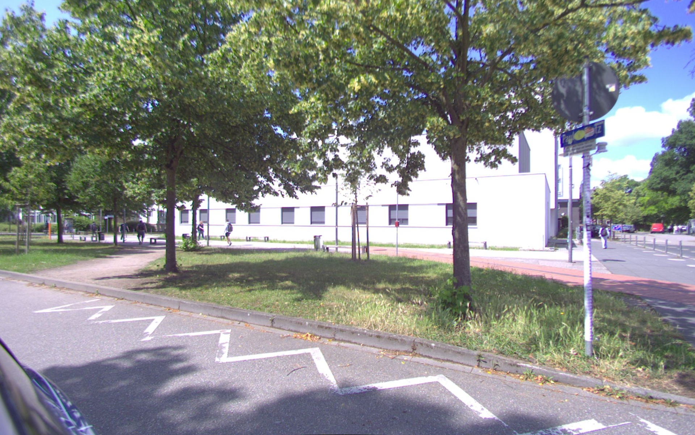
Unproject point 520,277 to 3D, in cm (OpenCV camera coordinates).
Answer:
(444, 149, 898)

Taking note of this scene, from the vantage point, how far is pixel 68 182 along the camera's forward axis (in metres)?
19.5

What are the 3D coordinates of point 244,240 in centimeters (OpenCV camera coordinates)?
(-906, 217, 3359)

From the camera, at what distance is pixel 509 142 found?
4570 millimetres

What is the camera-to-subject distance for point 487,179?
75.6 feet

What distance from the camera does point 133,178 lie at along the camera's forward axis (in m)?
21.6

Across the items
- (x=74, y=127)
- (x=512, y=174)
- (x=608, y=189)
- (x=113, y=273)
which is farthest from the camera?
(x=608, y=189)

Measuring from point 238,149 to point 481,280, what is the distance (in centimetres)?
691

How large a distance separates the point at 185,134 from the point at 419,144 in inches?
215

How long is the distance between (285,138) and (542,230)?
18906 mm

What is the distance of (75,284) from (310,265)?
622 centimetres

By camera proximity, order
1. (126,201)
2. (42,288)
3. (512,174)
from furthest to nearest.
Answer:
1. (512,174)
2. (126,201)
3. (42,288)

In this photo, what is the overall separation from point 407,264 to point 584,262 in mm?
6718

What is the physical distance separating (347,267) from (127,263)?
26.2ft

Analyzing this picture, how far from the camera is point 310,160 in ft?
22.2

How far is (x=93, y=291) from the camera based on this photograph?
7176mm

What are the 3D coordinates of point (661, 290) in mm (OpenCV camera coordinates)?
(6624, 1488, 7502)

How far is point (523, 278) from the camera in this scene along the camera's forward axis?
8.93 metres

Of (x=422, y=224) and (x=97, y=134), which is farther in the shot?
(x=422, y=224)

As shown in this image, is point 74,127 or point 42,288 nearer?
point 74,127

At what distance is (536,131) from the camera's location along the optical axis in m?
5.77

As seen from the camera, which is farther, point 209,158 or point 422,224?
point 422,224

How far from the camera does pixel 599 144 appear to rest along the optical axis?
3529mm
